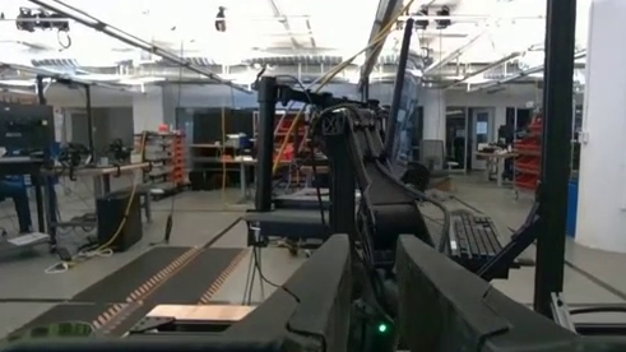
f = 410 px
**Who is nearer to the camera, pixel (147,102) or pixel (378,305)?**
pixel (378,305)

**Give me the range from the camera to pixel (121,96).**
6.005 meters

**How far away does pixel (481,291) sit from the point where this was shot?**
0.072 meters

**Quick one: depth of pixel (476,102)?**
5.805 meters

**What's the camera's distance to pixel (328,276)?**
0.079 meters

